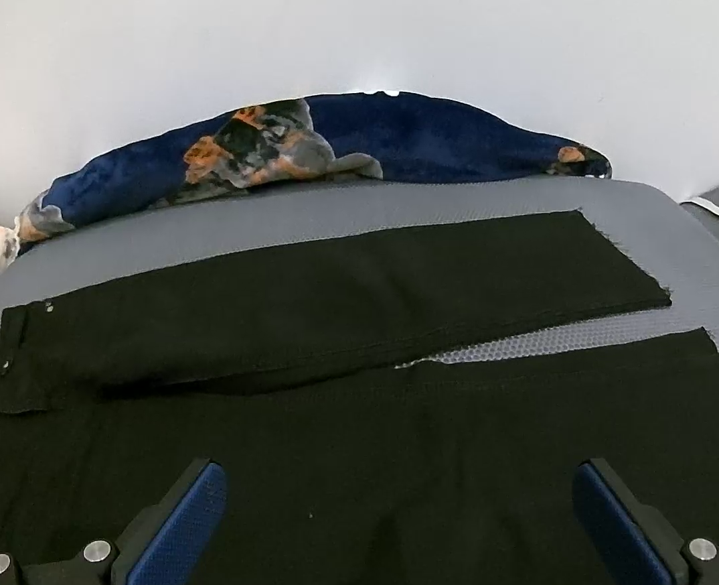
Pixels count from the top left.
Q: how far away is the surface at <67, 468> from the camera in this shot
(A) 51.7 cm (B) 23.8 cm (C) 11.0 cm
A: B
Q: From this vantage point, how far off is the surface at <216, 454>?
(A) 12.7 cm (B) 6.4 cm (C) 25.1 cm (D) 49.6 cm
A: C
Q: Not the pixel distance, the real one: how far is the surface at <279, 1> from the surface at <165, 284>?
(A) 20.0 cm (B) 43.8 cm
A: B
